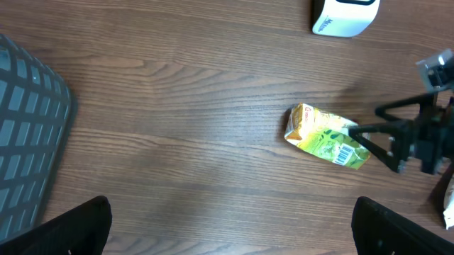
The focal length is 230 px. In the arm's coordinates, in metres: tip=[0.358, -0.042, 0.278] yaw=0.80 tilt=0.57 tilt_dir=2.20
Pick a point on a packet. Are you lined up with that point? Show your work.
Packet: at (317, 127)
Spot straight below the gripper: (208, 167)
Offset right in the picture ≈ 0.160 m
Offset up in the picture ≈ 0.062 m
Picture right, in the arm's axes = (cos(yaw), sin(yaw)) = (cos(0.80), sin(0.80)) = (0.697, 0.717)
Picture up, in the arm's axes = (-sin(yaw), cos(yaw)) = (-0.717, 0.697)
Move = offset right · picture right + offset up · picture up = 0.160 · (0.697, 0.717) + 0.062 · (-0.717, 0.697) = (0.067, 0.158) m
Goal = tip + move = (0.358, -0.042) + (0.067, 0.158) = (0.425, 0.116) m
Distance to move = √(0.067² + 0.158²) = 0.172 m
Lined up (within 0.02 m)? 0.172 ≥ 0.02, so no
